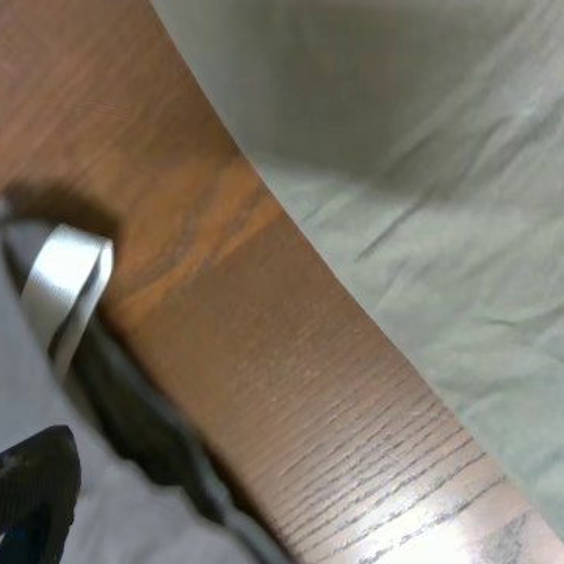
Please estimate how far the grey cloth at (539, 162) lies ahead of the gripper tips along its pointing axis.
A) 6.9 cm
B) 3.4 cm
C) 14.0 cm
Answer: C) 14.0 cm
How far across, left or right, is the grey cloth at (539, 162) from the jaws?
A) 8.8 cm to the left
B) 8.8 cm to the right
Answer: B) 8.8 cm to the right
